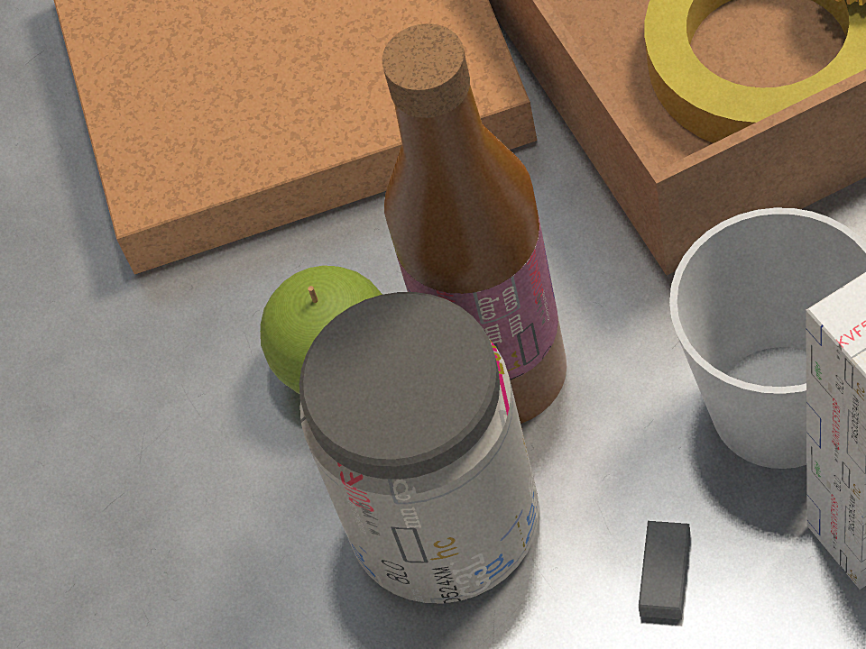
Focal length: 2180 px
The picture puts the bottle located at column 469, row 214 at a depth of 84cm.
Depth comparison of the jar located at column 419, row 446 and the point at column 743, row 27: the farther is the point at column 743, row 27.
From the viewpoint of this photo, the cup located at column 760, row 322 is 95cm away.
